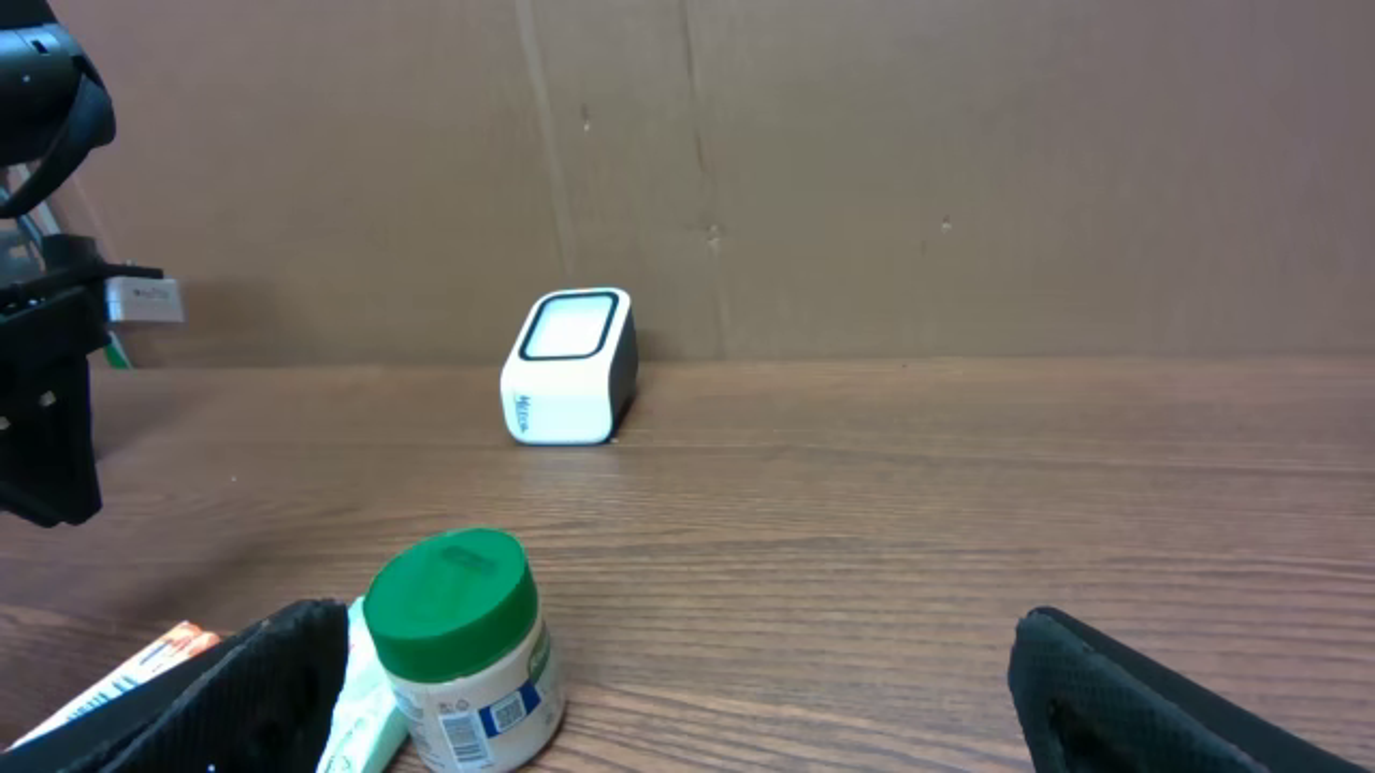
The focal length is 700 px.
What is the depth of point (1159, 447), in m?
0.436
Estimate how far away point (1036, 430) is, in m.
0.474
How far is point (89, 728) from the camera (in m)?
0.061
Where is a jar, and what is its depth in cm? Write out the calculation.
Pixel: (452, 604)
Opposite edges: (392, 679), (545, 628)
Apparent size = √((545 − 392)² + (679 − 628)²) = 161 px
Real size ≈ 5.9 cm
Distance = focal length × real size / apparent size = 700 × 5.9 / 161 = 25.7 cm
